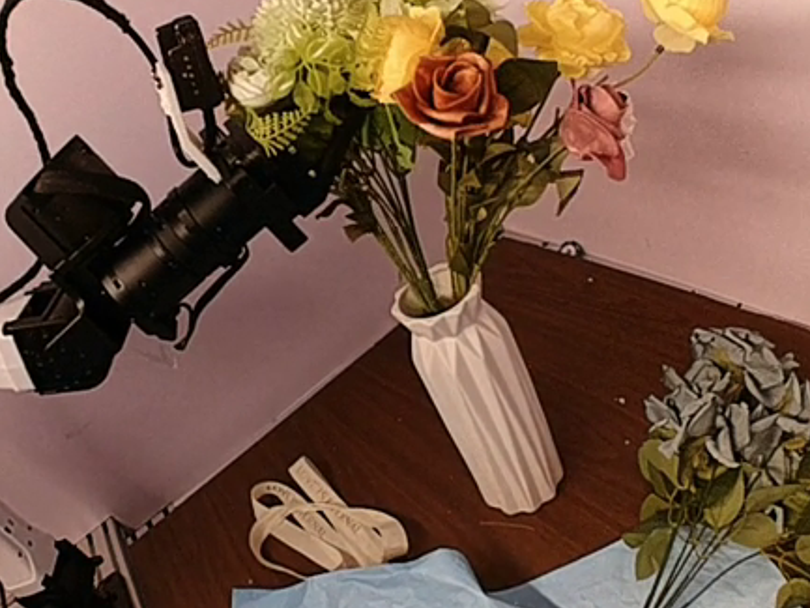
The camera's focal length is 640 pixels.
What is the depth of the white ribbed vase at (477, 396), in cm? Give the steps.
True size ≈ 7.8 cm
Edge pixels: (441, 415), (528, 371)
Apparent size = √((528 - 441)² + (415 - 371)²) = 97 px
Distance = focal length × true size / apparent size = 640 × 7.8 / 97 = 51.5 cm
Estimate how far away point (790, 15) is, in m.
0.371
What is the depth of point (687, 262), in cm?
65.2
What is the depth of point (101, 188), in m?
0.358
